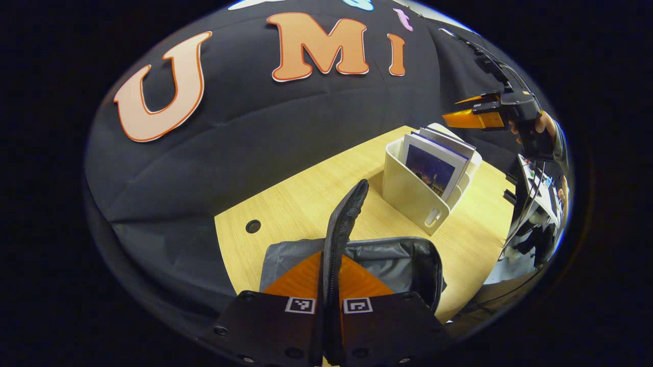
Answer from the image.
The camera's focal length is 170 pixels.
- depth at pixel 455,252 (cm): 32.0
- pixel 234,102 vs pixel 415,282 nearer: pixel 415,282
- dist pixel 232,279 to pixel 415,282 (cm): 47.3
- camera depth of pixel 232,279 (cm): 33.8
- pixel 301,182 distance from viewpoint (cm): 60.7
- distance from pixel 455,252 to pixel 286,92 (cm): 70.9
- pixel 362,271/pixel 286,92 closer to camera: pixel 362,271
